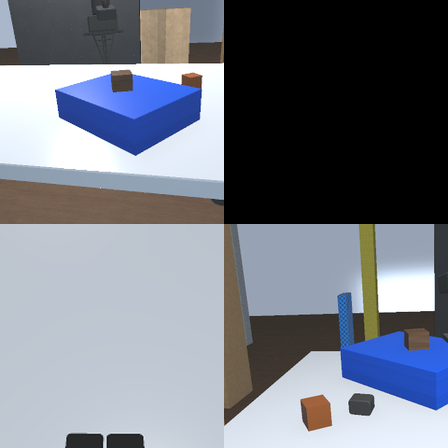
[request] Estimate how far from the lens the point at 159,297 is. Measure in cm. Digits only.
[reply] 18.3
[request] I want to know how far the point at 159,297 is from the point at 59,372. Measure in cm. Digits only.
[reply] 4.7
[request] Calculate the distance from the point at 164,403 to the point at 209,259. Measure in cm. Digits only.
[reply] 5.7
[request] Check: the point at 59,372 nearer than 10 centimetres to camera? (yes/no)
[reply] no
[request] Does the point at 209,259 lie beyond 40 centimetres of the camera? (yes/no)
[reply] no
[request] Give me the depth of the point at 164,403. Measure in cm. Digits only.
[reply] 19.5
